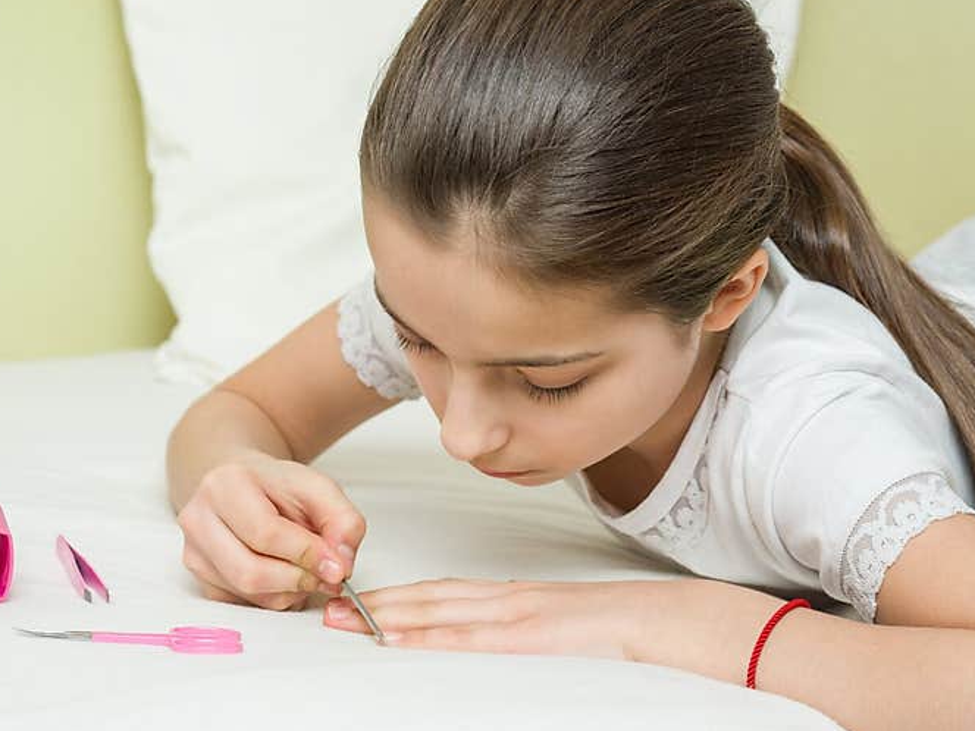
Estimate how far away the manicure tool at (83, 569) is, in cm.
100.3
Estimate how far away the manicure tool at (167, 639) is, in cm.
88.2
